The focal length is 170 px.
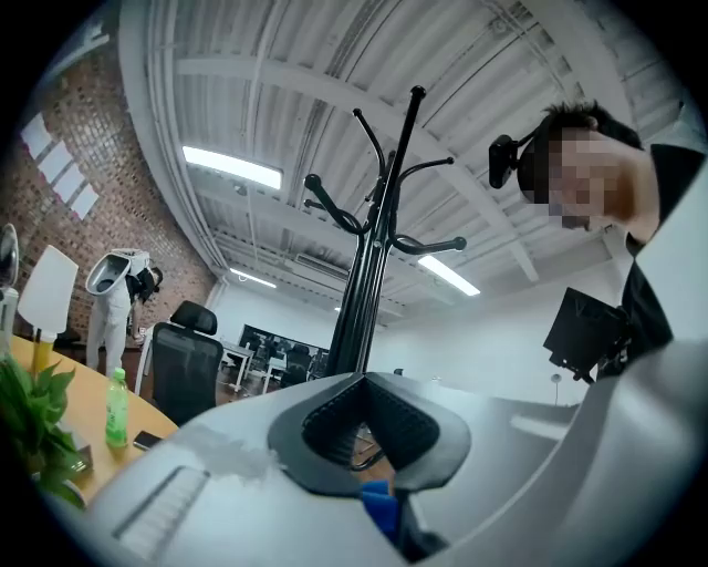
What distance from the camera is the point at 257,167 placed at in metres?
1.092

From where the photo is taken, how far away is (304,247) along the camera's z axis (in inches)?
123.05

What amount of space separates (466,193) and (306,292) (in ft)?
15.727

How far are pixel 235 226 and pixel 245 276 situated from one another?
1269mm

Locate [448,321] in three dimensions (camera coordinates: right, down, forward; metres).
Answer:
(1.891, 0.702, 3.396)

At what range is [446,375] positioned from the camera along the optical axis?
2962 mm

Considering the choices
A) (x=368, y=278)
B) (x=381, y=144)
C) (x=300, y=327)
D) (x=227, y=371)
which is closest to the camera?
(x=368, y=278)

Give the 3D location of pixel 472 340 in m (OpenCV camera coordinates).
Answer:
(2.090, 0.962, 2.751)

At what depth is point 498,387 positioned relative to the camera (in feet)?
6.697

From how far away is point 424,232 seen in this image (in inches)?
87.38

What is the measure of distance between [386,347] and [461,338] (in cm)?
247.7

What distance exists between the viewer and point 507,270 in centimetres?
244.5

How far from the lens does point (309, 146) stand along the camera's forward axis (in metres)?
1.404

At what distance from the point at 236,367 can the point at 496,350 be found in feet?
19.848

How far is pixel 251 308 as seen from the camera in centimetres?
438.3

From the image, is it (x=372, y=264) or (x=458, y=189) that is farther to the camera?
(x=458, y=189)

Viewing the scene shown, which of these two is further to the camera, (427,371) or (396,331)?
(396,331)

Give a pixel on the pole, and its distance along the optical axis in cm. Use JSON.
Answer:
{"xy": [371, 277], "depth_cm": 21.9}
